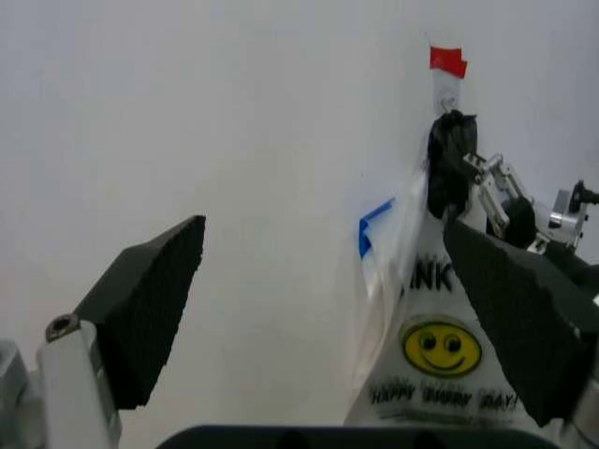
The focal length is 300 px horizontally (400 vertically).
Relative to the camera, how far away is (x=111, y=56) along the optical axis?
413 millimetres

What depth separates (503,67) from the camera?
46.8 cm

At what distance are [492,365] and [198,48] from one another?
545 mm

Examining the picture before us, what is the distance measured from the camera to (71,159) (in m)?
0.416

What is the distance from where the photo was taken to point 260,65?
0.433 m

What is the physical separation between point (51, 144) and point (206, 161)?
0.684 ft

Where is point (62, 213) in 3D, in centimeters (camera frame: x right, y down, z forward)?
(-32.9, -1.5, 41.9)

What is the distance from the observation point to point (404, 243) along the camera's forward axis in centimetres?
38.9

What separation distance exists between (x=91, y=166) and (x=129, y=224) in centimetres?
7.8

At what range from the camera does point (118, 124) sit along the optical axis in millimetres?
419

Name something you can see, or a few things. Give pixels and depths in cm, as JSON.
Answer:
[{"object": "garbage bag", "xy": [379, 243], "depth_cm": 38.9}]

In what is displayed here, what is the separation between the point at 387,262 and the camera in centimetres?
37.4

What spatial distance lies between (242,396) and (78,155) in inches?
13.74

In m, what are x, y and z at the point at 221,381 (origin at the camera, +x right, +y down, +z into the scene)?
(-0.115, 0.174, 0.456)

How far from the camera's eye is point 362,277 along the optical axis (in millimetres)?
464

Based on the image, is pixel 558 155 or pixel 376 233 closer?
pixel 376 233
